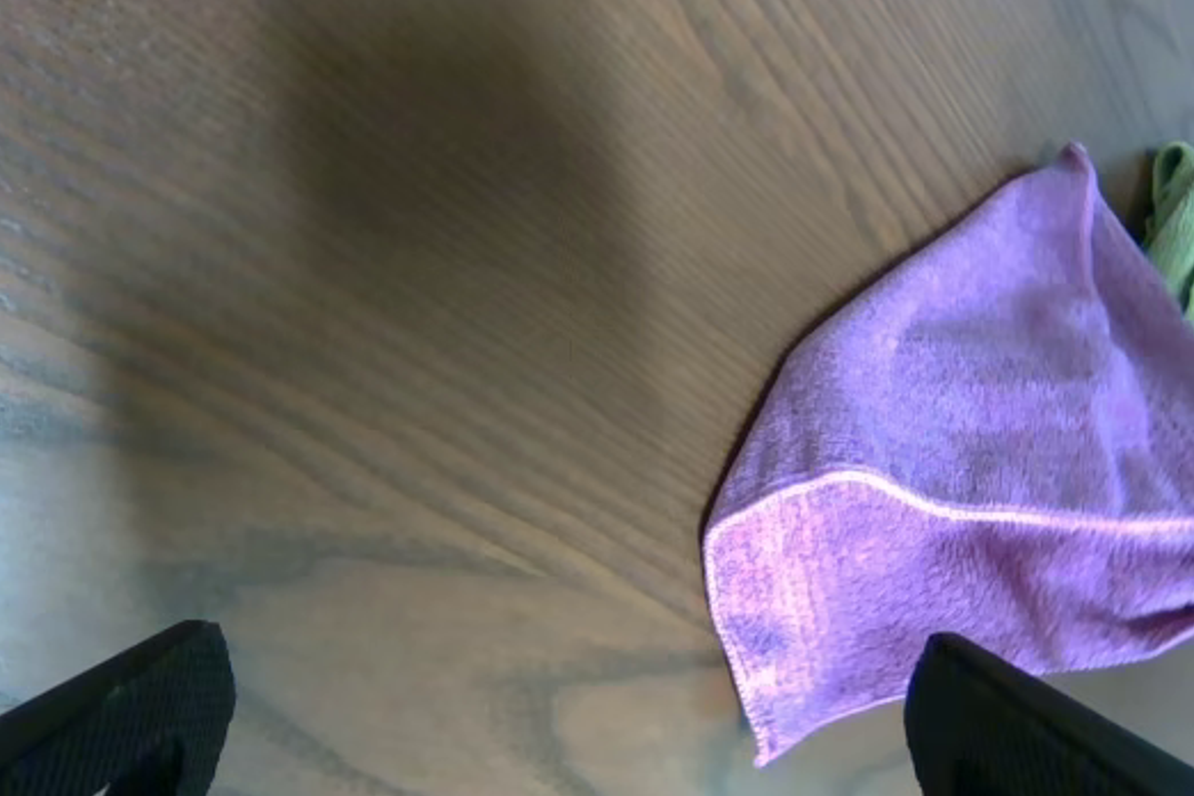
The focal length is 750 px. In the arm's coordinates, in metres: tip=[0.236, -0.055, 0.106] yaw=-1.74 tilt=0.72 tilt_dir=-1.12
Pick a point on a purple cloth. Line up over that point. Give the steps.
Purple cloth: pixel (1007, 483)
Going straight down, the gripper lands at: (295, 506)
Offset right in the picture: about 0.285 m
Offset up in the picture: about -0.013 m (measured in the arm's xy plane; from this camera angle, the point appears above the landing spot)
Picture right, in the arm's axes = (cos(yaw), sin(yaw)) = (cos(-1.74), sin(-1.74)) = (-0.168, -0.986)
Picture up, in the arm's axes = (-sin(yaw), cos(yaw)) = (0.986, -0.168)
Move = offset right * picture right + offset up * picture up = 0.285 * (-0.168, -0.986) + (-0.013) * (0.986, -0.168) = (-0.061, -0.279) m
Target = tip + move = (0.236, -0.055) + (-0.061, -0.279) = (0.175, -0.334) m
Distance to move = sqrt((-0.061)^2 + (-0.279)^2) = 0.286 m
Already lined up (within 0.02 m)? 0.286 >= 0.02, so no
